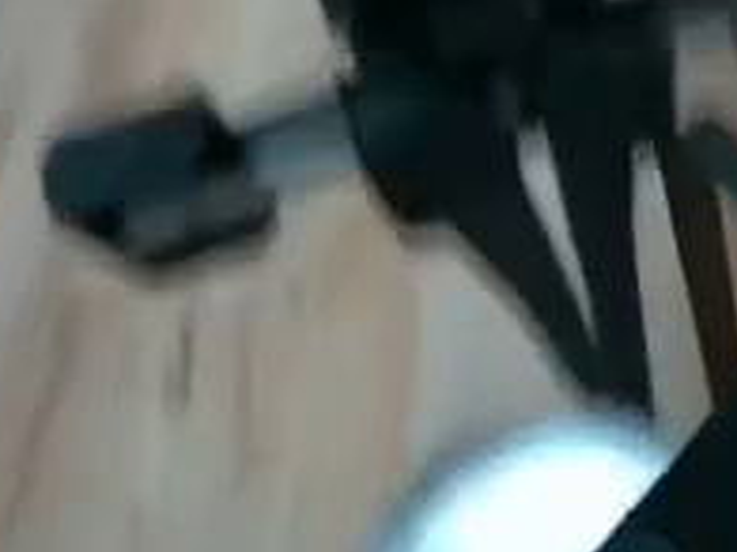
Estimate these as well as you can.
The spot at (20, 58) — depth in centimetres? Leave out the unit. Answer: 57
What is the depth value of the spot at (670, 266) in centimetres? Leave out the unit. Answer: 40
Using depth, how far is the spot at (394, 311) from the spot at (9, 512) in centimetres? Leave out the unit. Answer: 14
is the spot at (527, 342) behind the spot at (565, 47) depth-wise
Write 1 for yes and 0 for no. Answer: 1
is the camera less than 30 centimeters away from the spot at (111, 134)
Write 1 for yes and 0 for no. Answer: 1
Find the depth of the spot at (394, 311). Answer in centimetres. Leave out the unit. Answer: 43
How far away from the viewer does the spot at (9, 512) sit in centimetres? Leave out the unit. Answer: 44
